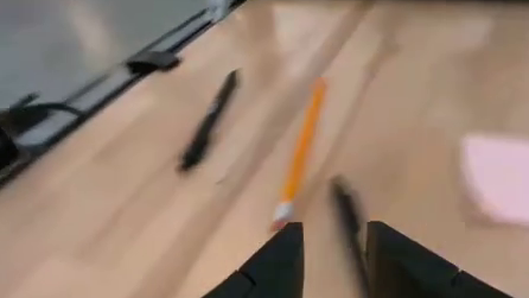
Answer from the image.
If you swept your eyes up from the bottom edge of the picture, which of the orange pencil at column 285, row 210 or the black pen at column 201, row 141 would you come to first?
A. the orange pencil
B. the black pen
A. the orange pencil

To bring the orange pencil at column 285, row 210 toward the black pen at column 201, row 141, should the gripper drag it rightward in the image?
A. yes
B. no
B. no

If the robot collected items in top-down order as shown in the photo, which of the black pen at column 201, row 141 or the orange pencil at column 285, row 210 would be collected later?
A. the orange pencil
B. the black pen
A. the orange pencil

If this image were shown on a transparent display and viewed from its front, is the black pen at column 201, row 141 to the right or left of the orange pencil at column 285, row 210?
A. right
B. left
B. left

